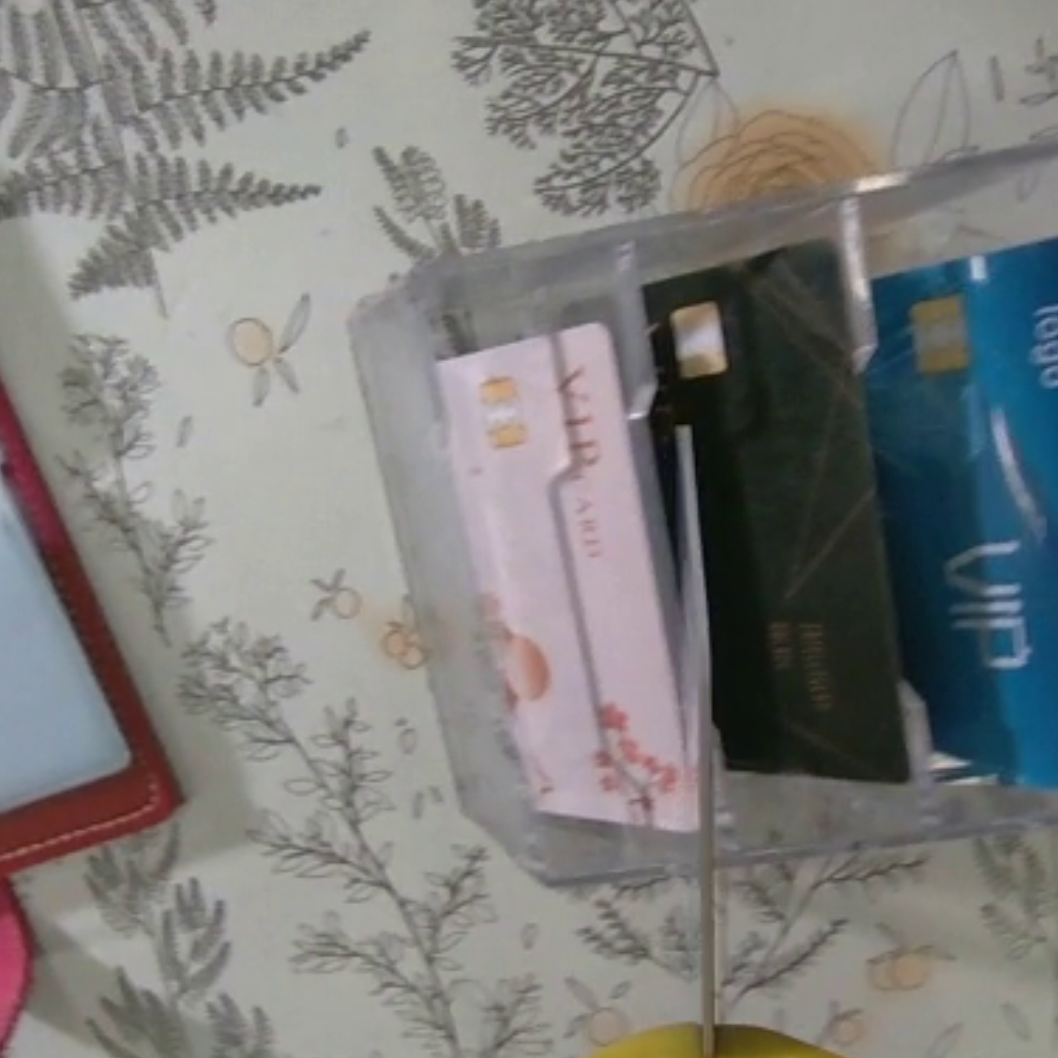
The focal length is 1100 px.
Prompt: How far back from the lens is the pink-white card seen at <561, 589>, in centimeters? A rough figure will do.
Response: 19 cm

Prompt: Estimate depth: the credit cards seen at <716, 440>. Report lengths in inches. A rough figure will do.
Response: 7 in

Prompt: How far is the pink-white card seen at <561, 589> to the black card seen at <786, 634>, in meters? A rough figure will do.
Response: 0.04 m

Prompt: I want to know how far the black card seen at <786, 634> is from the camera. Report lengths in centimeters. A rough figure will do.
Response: 18 cm

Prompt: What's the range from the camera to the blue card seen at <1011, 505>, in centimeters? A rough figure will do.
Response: 17 cm

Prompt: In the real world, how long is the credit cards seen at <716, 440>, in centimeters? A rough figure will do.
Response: 8 cm

